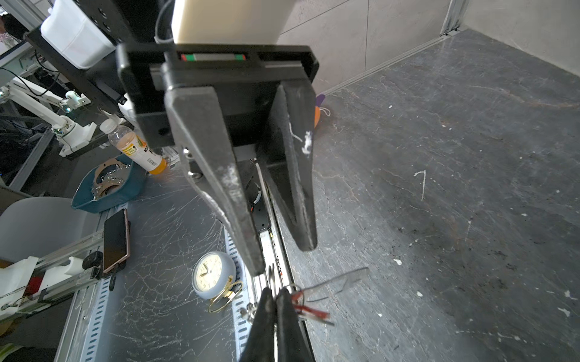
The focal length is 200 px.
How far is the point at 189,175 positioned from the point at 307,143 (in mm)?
73

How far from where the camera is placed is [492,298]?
0.305 m

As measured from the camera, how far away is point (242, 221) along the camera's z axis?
89 millimetres

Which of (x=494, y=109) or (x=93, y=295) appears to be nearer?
(x=494, y=109)

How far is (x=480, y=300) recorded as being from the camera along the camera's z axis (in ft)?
1.010

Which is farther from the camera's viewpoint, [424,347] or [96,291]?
[96,291]

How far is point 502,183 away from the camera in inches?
14.80

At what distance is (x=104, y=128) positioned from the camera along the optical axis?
0.565 metres

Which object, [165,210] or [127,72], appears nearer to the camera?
[127,72]

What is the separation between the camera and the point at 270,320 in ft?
0.236

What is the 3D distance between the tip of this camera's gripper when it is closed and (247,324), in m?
0.361

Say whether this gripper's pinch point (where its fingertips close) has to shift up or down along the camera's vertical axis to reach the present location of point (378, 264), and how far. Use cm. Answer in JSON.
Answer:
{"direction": "down", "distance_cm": 9.3}

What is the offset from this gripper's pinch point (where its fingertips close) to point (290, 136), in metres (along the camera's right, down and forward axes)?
(0.007, -0.071, 0.006)

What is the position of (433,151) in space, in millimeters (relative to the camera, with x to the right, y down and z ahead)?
(344, -62, 448)

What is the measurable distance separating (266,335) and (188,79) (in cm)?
9.4

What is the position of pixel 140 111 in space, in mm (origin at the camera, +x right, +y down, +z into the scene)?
(-63, -30, 94)

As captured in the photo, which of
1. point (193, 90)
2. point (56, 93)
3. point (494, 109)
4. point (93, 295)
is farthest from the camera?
point (56, 93)

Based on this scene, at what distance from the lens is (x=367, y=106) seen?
573mm

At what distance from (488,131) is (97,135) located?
1.465 meters

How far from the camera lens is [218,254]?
424 millimetres

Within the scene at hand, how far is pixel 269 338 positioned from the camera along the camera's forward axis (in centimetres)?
6.5

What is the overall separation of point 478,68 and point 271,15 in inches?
27.78

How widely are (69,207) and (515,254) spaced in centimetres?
139.3

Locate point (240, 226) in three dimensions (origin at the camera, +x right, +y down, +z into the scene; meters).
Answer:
(-0.016, 0.019, 0.089)

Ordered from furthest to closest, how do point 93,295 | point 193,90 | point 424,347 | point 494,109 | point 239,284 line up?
point 93,295 > point 494,109 > point 239,284 > point 424,347 > point 193,90

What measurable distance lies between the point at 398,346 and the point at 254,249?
361 mm

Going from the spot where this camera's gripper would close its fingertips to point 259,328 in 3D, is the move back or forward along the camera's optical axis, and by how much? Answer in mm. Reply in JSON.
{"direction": "back", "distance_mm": 26}
